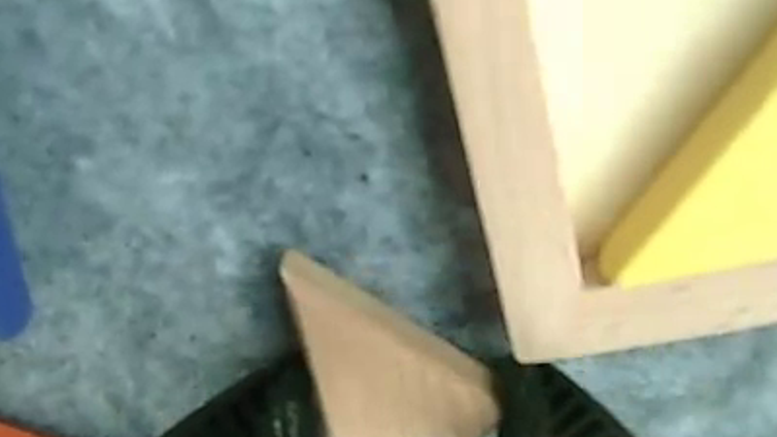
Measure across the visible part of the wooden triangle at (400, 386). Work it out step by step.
Real span ≈ 2.1 cm
Edge pixels: (321, 407), (481, 365)
Span in pixels = √((481 − 321)² + (407 − 365)²) = 165 px
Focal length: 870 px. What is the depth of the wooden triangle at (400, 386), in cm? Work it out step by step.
Distance = focal length × real span ÷ span in pixels = 870 × 2.1 ÷ 165 = 11.1 cm
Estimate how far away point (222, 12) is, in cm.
9.9
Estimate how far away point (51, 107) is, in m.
0.105
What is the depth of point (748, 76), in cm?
9.6
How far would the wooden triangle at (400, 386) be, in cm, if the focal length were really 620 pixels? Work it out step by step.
Distance = focal length × real span ÷ span in pixels = 620 × 2.1 ÷ 165 = 7.9 cm
